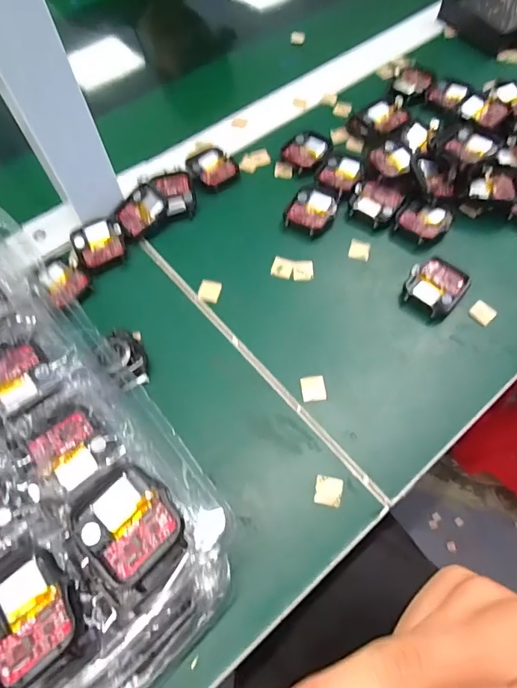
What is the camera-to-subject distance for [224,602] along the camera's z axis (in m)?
0.226

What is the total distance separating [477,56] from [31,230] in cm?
49.2

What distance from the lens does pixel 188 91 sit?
1.178m

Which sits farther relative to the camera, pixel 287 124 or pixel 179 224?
pixel 287 124

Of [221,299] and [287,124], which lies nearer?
[221,299]

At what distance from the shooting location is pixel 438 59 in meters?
0.478

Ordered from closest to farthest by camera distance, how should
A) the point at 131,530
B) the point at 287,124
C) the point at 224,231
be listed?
the point at 131,530
the point at 224,231
the point at 287,124

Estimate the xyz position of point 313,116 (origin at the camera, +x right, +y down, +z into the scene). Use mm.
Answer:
(53, -221, 411)

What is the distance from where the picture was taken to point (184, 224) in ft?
1.146

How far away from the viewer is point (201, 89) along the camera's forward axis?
1168mm

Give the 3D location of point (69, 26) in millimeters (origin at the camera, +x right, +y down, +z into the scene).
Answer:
(-450, -755, 1005)

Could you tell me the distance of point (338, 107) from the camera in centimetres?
41.7

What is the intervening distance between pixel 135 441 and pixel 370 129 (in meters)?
0.335

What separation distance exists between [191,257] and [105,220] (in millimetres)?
78

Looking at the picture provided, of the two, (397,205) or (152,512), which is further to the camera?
(397,205)

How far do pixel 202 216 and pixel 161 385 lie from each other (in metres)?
0.152

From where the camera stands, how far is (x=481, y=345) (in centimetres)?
29.5

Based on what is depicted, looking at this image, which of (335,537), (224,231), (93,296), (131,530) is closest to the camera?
(131,530)

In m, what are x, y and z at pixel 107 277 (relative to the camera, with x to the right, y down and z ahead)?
(-0.116, -0.051, 0.326)

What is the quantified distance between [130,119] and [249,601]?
4.313 feet

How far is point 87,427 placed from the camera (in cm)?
21.9

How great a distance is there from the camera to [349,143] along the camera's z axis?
391 millimetres

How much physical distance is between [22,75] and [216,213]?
15.7 centimetres
